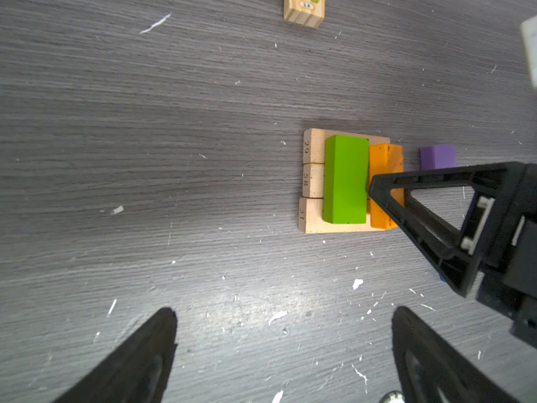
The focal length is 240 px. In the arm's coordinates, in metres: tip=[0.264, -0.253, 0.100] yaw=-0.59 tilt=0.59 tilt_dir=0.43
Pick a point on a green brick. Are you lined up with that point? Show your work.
Green brick: at (345, 201)
Going straight down, the gripper lands at: (236, 263)
Offset right in the picture: about 0.073 m
Offset up in the picture: about 0.043 m
Picture right, in the arm's axes = (cos(yaw), sin(yaw)) = (cos(-0.59), sin(-0.59)) = (0.831, -0.556)
Picture up, in the arm's axes = (-sin(yaw), cos(yaw)) = (0.556, 0.831)
Move = offset right * picture right + offset up * picture up = 0.073 * (0.831, -0.556) + 0.043 * (0.556, 0.831) = (0.085, -0.005) m
Target = tip + move = (0.264, -0.253) + (0.085, -0.005) = (0.349, -0.258) m
Distance to move = sqrt(0.085^2 + (-0.005)^2) = 0.085 m
Lined up (within 0.02 m)? 0.085 >= 0.02, so no
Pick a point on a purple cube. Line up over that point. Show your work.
Purple cube: at (438, 156)
Going straight down, the gripper lands at: (236, 263)
Offset right in the picture: about 0.182 m
Offset up in the picture: about 0.080 m
Picture right, in the arm's axes = (cos(yaw), sin(yaw)) = (cos(-0.59), sin(-0.59)) = (0.831, -0.556)
Picture up, in the arm's axes = (-sin(yaw), cos(yaw)) = (0.556, 0.831)
Move = offset right * picture right + offset up * picture up = 0.182 * (0.831, -0.556) + 0.080 * (0.556, 0.831) = (0.196, -0.035) m
Target = tip + move = (0.264, -0.253) + (0.196, -0.035) = (0.460, -0.288) m
Distance to move = sqrt(0.196^2 + (-0.035)^2) = 0.199 m
Lined up before the move (within 0.02 m)? 0.199 >= 0.02, so no
